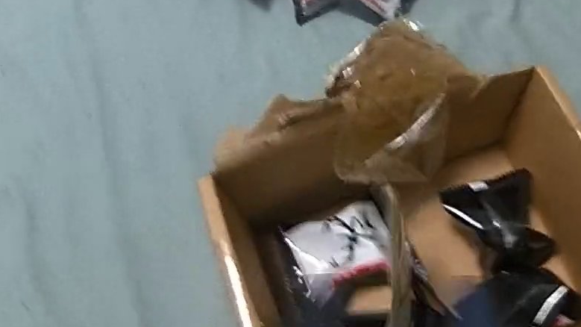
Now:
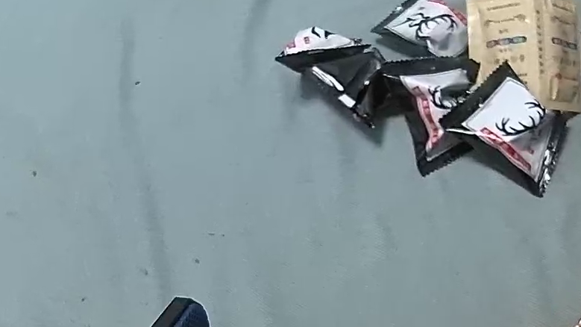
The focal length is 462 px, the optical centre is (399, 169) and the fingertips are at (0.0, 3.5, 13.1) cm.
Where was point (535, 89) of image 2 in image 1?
out of view
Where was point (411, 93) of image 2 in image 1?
out of view
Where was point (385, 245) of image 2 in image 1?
[271, 75]
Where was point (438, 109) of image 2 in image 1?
out of view
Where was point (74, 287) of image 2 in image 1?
[35, 141]
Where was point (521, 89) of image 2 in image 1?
out of view
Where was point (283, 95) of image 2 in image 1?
out of view
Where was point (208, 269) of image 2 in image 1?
[138, 108]
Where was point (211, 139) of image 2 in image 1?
[144, 22]
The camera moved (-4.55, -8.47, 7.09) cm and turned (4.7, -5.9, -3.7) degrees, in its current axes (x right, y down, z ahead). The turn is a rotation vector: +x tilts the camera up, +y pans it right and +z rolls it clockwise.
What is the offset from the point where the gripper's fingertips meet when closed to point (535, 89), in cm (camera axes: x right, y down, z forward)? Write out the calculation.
Same point in image 1: out of view, so can't triangulate
Depth ≈ 25.7 cm
Right of the camera ≈ 7.9 cm
Down from the camera ≈ -4.6 cm
From the fingertips = (right, down, depth) − fingertips = (7.9, -4.6, 25.7) − (0.0, 3.5, 13.1) = (7.9, -8.1, 12.6) cm
Between the fingers? no
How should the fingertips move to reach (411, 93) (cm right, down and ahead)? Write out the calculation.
Same point in image 1: out of view, so can't triangulate
Depth ≈ 26.0 cm
Right of the camera = (x − centre x) × depth ÷ focal length = (411 − 399) × 26.0 ÷ 462 = 0.7 cm
Down from the camera = (y − centre y) × depth ÷ focal length = (93 − 169) × 26.0 ÷ 462 = -4.3 cm
From the fingertips = (right, down, depth) − fingertips = (0.7, -4.3, 26.0) − (0.0, 3.5, 13.1) = (0.7, -7.8, 12.9) cm
Between the fingers? no
